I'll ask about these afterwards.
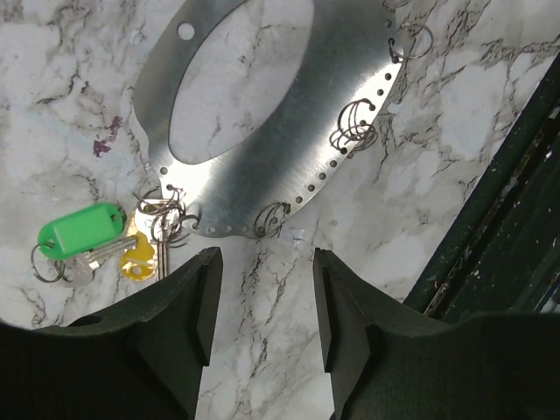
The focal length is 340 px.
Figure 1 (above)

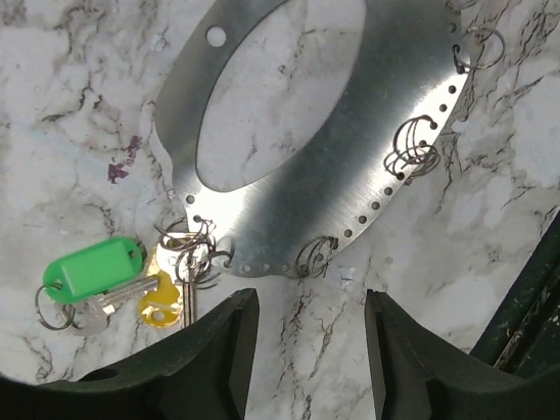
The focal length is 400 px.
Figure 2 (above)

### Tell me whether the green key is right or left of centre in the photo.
left

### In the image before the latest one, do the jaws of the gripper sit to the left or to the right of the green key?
right

